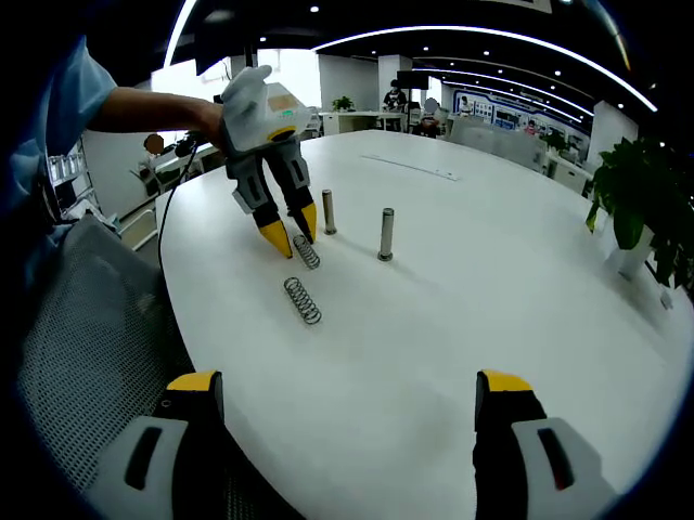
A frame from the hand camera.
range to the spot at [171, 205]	0.454 meters
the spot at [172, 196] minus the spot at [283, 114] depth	0.367 meters
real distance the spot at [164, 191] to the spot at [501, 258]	2.525 meters
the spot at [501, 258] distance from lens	0.246 meters
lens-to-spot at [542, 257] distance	0.247 meters
